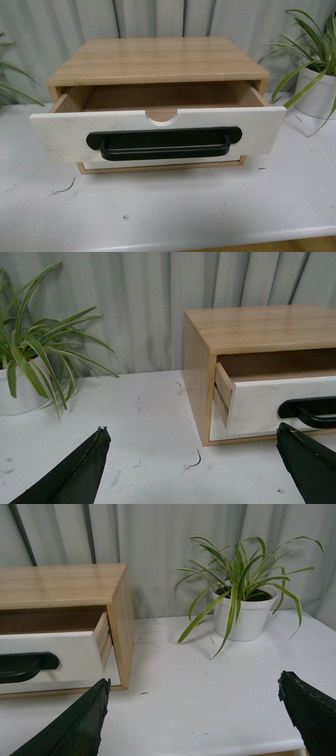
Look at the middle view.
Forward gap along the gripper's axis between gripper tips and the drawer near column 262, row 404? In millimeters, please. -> About 133 millimeters
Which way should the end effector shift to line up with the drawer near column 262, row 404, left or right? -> Right
